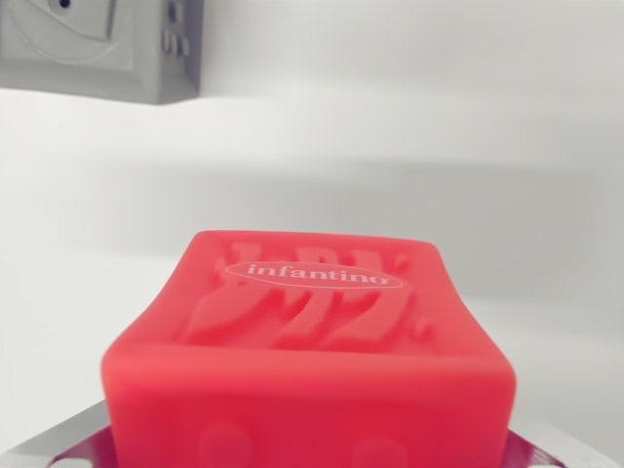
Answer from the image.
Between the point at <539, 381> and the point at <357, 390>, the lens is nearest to the point at <357, 390>.
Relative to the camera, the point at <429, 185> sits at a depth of 20.1 cm.
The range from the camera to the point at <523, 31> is 18.4 cm.
